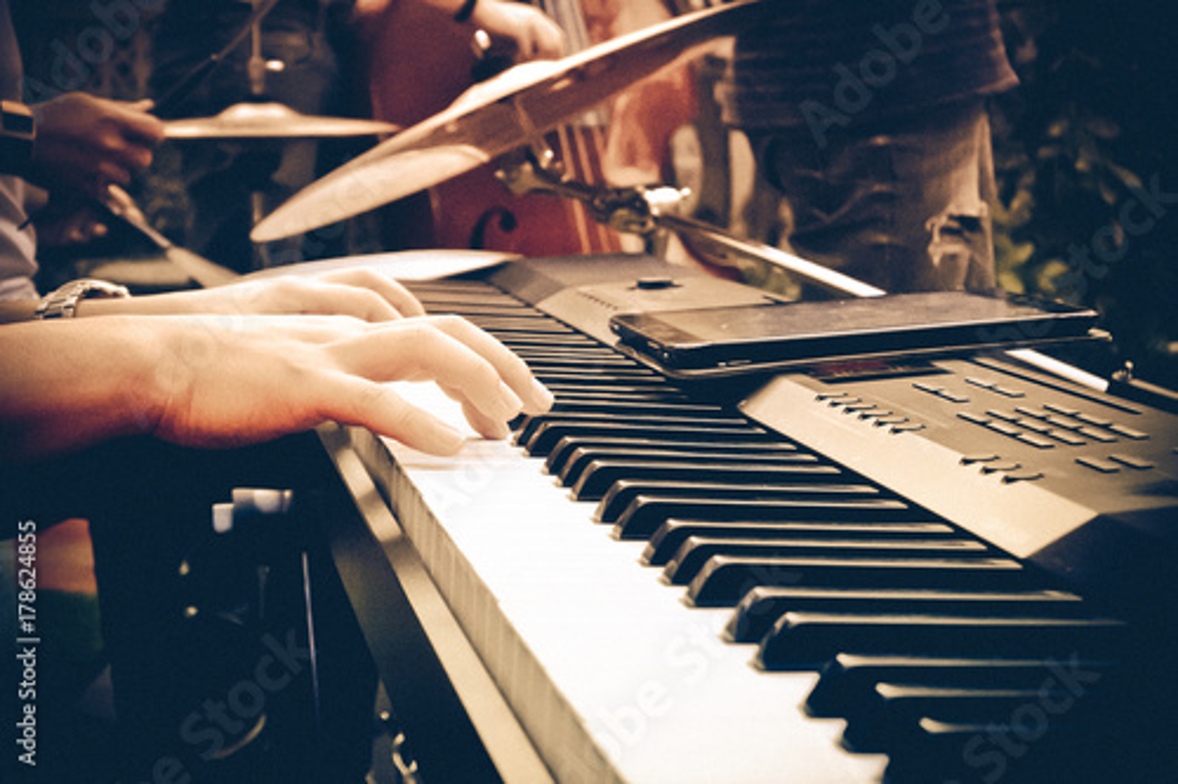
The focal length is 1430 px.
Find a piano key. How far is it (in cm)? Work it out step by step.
Position in the image: (936, 636)
Opposite edges: (762, 641), (1124, 636)
Size in pixels = sqrt((1124 - 762)^2 + (641 - 636)^2) = 362 px
True size ≈ 8.5 cm
Distance = focal length * true size / size in pixels = 1430 * 8.5 / 362 = 33.6 cm
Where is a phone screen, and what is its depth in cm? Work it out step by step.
Position in the image: (844, 326)
Opposite edges: (623, 340), (1094, 316)
Size in pixels = sqrt((1094 - 623)^2 + (340 - 316)^2) = 472 px
True size ≈ 16.1 cm
Distance = focal length * true size / size in pixels = 1430 * 16.1 / 472 = 48.8 cm
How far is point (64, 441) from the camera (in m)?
0.474
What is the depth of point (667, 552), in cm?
37.5
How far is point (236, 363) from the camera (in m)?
0.479
